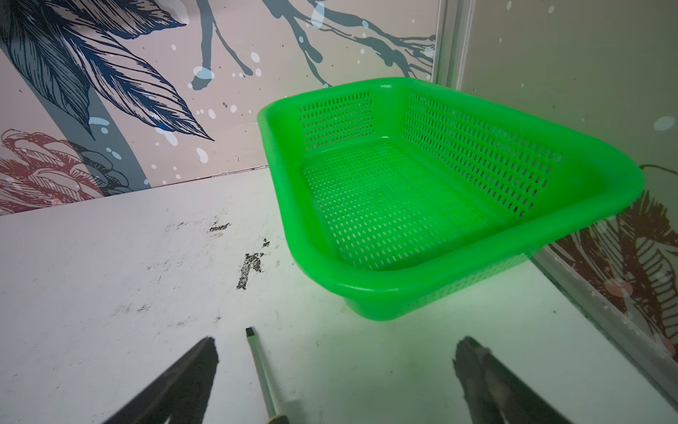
Depth of pixel (144, 144) from the viewer? In metres, please. No need to be exact. Format: JSON
Answer:
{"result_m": 0.43}
Pixel (102, 416) vs pixel (265, 42), which is nearer the lens? Format: JSON
Answer:
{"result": "pixel (102, 416)"}
Please report the distance between the lens and pixel (298, 88). In metres, please. No need to be exact. Format: JSON
Answer:
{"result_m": 0.42}
From this vantage point, how far off is pixel (371, 85)? In metres, please. No need to be exact. Format: JSON
Answer:
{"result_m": 0.41}
Which of these is closer to the viewer: pixel (586, 323) or pixel (416, 52)? Format: JSON
Answer:
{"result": "pixel (586, 323)"}
